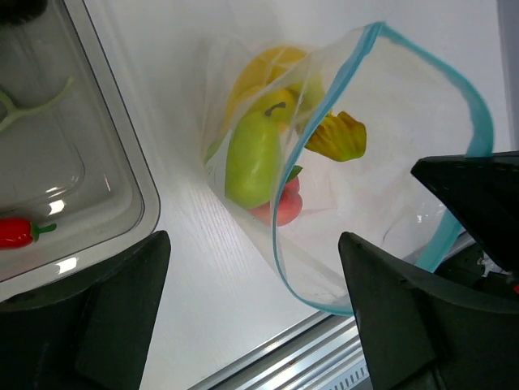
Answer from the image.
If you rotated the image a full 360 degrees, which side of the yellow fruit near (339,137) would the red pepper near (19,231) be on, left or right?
left

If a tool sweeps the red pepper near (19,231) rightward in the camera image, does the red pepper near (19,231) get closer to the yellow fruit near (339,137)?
yes

